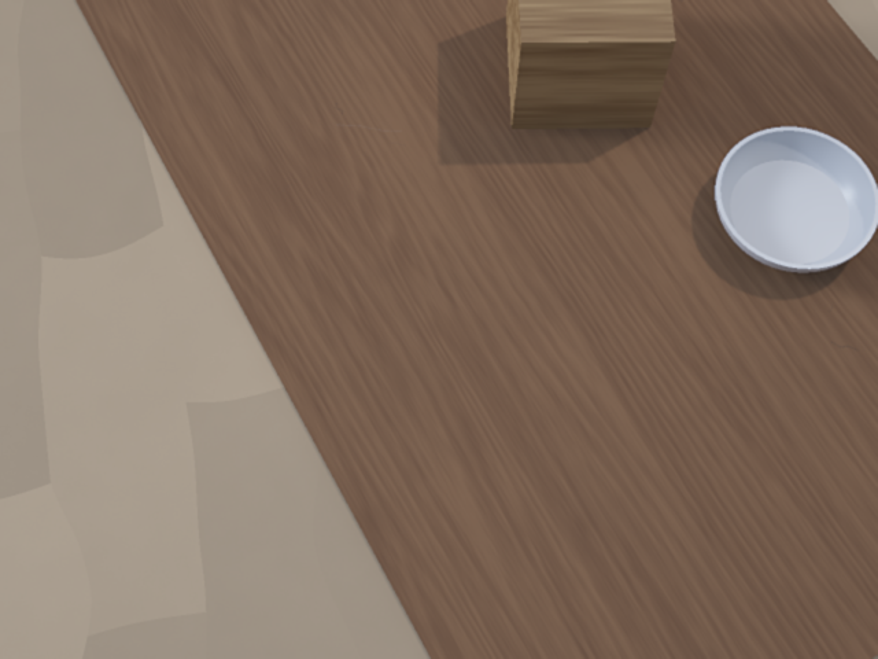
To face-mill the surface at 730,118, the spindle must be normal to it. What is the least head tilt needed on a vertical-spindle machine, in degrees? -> Around 0 deg
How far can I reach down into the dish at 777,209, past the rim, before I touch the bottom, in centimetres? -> Around 1.2 cm
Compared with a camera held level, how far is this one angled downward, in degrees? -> Around 66 deg
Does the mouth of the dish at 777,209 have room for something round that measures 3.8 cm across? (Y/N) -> Y
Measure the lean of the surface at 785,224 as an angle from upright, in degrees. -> Around 90 deg
